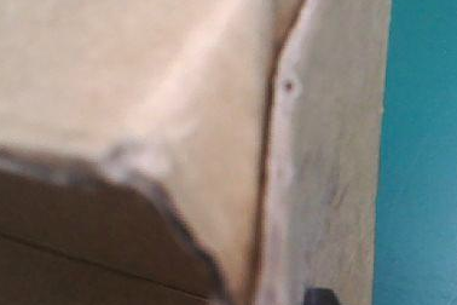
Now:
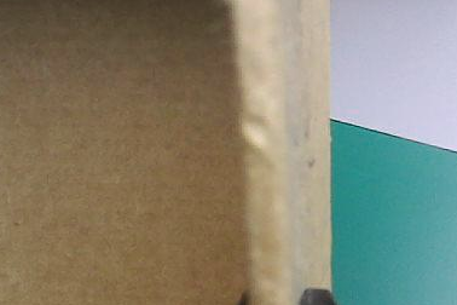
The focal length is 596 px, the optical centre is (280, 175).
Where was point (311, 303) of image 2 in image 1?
on the gripper
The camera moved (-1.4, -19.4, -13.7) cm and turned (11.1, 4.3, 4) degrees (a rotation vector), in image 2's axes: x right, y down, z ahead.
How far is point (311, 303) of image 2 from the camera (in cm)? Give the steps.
Match in image 1: it moves with the camera, so can't triangulate
Estimated depth ≈ 11.0 cm
